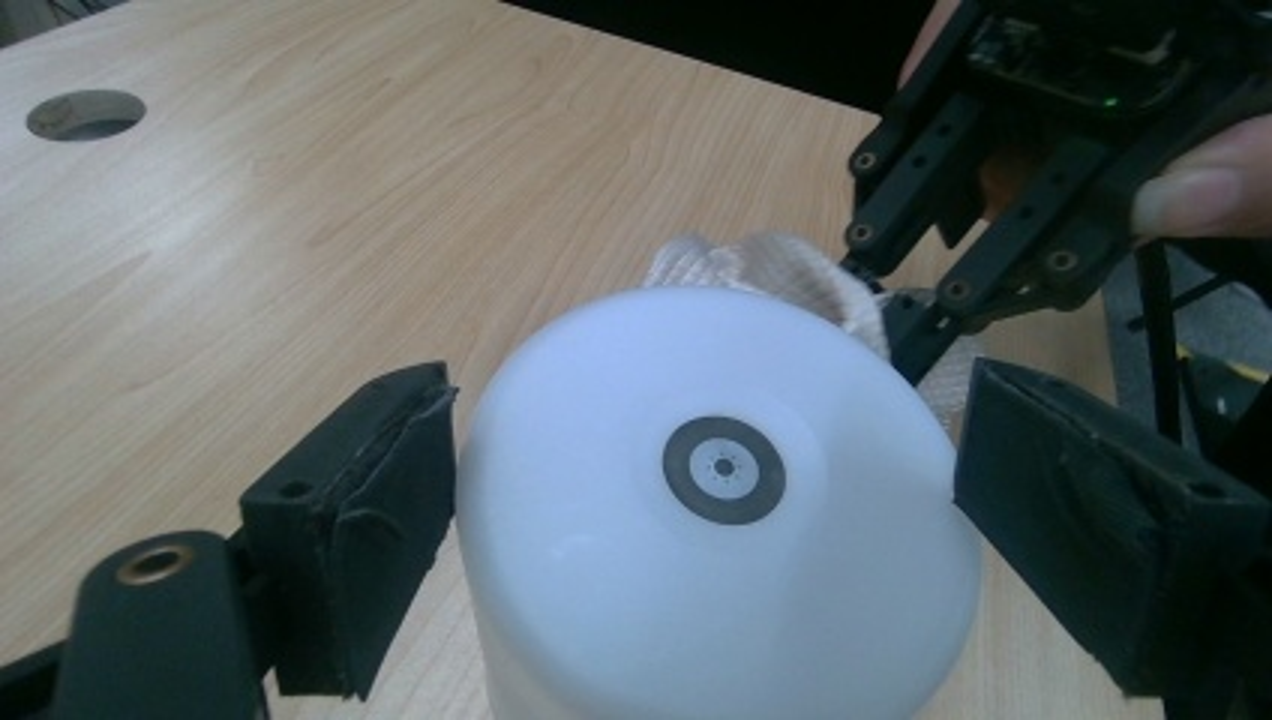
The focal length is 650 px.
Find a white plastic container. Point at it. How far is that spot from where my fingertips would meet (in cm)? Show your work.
Where the fingertips would meet: pixel (695, 397), depth ≈ 11.2 cm
White plastic container: pixel (721, 550), depth ≈ 8.1 cm
Ahead = object depth − fingertip depth = 8.1 − 11.2 = -3.1 cm
Right of the fingertips ≈ 0.0 cm
Down from the fingertips ≈ 1.7 cm
Total distance = √(ahead² + right² + down²) = √((-3.1)² + 0.0² + 1.7²) = 3.5 cm
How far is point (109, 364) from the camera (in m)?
0.24
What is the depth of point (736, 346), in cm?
9.9
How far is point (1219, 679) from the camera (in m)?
0.06
